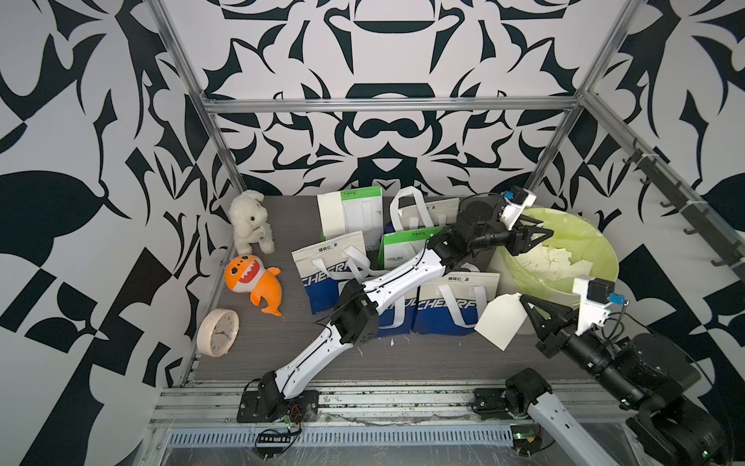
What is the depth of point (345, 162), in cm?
116.0
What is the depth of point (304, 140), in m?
1.09
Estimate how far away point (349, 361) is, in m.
0.84
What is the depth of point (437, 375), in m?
0.80
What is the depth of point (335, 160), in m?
1.16
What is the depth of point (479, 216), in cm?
60.9
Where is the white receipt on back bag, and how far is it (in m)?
(330, 205), 0.901 m
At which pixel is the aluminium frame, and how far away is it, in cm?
(582, 101), 92.6 cm
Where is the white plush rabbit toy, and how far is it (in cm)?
(247, 216), 92.5 cm
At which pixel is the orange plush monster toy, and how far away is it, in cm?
(244, 273), 90.4 cm
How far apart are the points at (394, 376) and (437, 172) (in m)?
0.78
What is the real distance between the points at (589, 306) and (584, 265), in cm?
40.9
